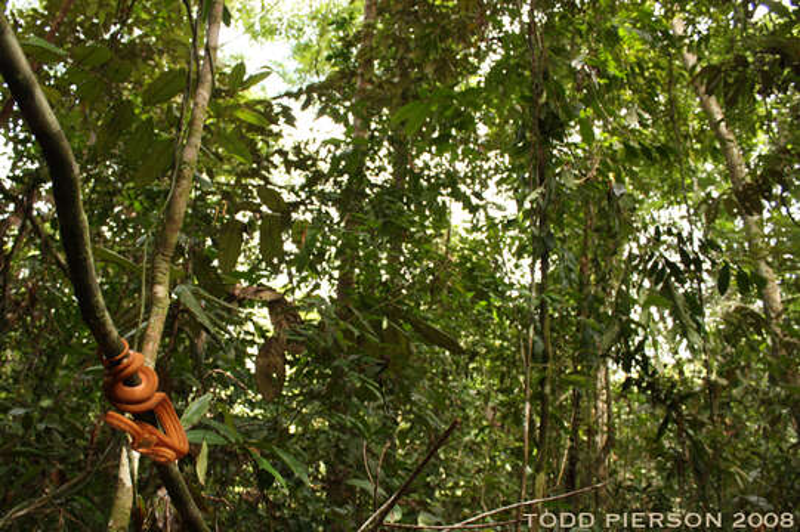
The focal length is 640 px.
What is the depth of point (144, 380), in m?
1.169
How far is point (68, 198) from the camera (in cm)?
103.3
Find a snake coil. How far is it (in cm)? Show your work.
Pixel: (141, 405)
Edges: (114, 356), (173, 460)
Span in the image = sqrt((173 - 114)^2 + (460 - 356)^2) = 120 px
True span: about 21.7 cm
Depth = focal length * true span / span in the image = 640 * 21.7 / 120 = 115.7 cm
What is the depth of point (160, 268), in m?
1.490
